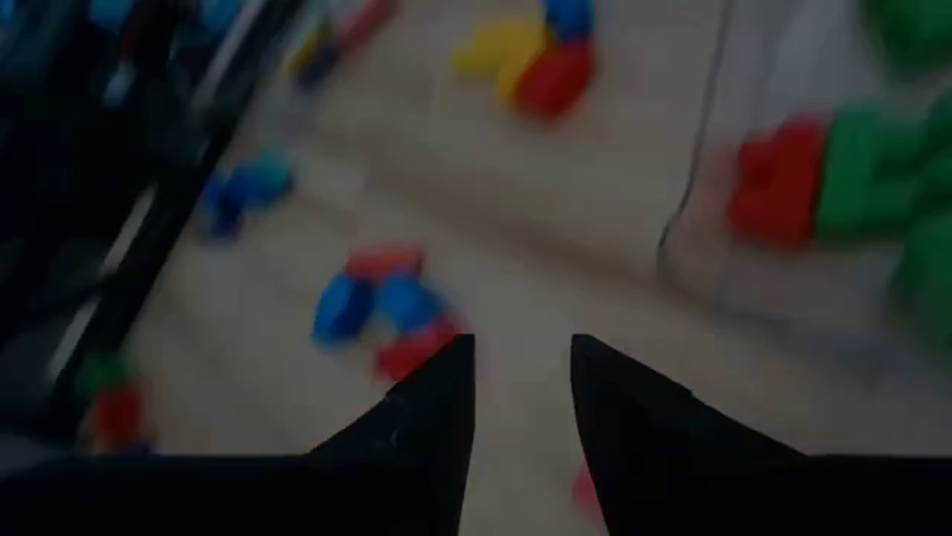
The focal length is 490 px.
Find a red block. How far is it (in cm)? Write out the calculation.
Pixel: (771, 207)
Edge pixels: (765, 243), (788, 123)
Size in pixels = √((788 - 765)² + (243 - 123)²) = 122 px
True size ≈ 6.4 cm
Depth = focal length × true size / size in pixels = 490 × 6.4 / 122 = 25.7 cm
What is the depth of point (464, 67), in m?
0.439
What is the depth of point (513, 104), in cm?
39.5
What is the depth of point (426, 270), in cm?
40.3
